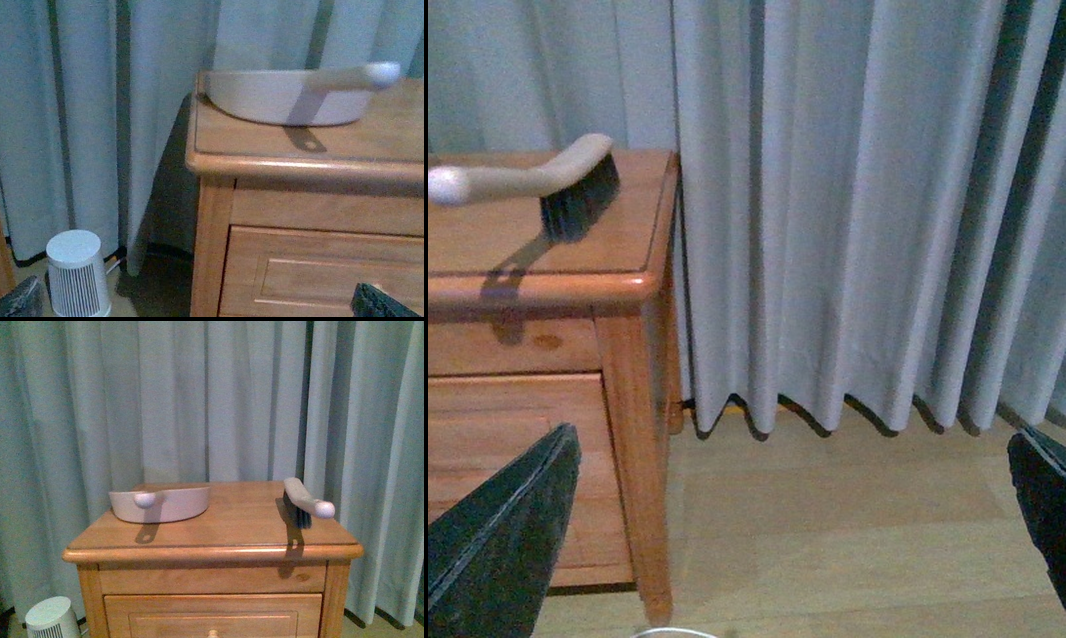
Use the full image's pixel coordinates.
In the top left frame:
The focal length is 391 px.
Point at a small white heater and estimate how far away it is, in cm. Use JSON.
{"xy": [77, 278], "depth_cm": 77.4}
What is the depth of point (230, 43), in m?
0.68
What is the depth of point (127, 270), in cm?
97.6
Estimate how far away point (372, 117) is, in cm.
51.9
